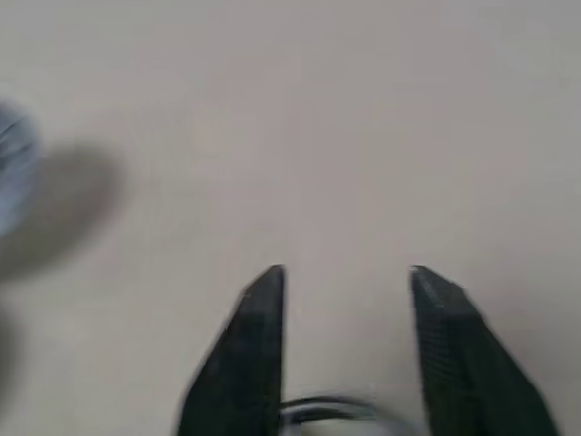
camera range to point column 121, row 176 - 20.9 centimetres.
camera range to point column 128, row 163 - 21.4 centimetres.
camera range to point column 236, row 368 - 7.2 centimetres.
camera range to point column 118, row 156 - 21.8 centimetres.
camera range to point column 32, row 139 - 18.8 centimetres.
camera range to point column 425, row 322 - 8.8 centimetres.
